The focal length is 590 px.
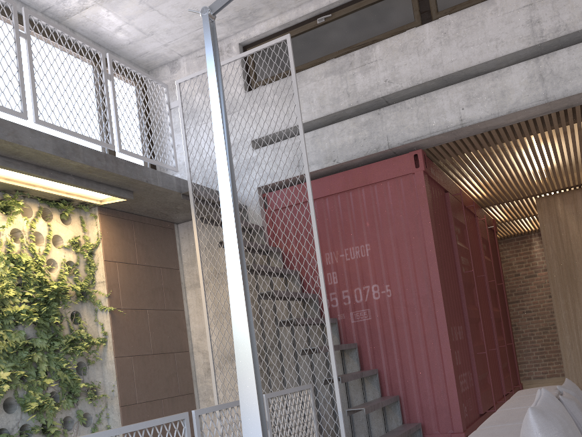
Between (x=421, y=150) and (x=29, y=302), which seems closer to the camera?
(x=29, y=302)

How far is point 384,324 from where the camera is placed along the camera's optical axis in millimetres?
6054

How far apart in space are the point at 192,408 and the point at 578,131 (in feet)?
17.4

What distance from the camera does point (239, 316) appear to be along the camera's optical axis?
2.29 meters

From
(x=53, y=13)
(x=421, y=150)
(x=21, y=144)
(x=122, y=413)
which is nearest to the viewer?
(x=21, y=144)

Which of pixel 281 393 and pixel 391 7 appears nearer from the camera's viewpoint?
pixel 281 393

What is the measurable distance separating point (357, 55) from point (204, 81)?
199cm

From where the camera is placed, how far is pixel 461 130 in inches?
235

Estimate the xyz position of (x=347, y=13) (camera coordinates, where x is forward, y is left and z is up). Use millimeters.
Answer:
(6786, -617, 2186)

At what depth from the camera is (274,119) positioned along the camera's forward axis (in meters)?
6.93

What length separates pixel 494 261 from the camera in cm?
965

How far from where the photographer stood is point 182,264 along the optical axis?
726 centimetres

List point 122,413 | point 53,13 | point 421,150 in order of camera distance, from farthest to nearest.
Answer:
point 53,13, point 421,150, point 122,413

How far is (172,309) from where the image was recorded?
6840 mm

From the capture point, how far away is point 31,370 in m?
5.17

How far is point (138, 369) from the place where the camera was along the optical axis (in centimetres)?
610

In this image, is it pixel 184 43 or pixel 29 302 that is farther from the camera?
pixel 184 43

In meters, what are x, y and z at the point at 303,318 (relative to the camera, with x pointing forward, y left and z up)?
(5.29, -0.11, -0.91)

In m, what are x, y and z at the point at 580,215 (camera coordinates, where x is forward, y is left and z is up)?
(8.81, -4.32, 0.05)

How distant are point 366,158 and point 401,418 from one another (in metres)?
2.75

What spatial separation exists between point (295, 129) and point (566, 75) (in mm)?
2806

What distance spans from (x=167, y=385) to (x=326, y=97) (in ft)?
11.9

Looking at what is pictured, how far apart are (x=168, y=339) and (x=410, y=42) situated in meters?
4.11
